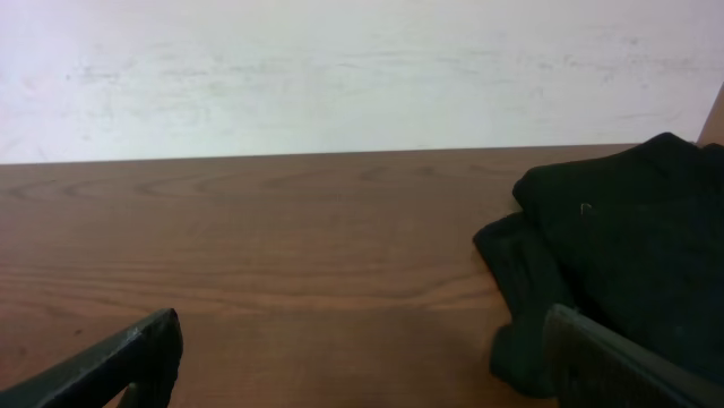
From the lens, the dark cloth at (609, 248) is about 29 cm away.
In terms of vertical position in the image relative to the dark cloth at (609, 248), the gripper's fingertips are further down.
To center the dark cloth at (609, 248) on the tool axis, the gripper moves 20 cm right and 8 cm down.
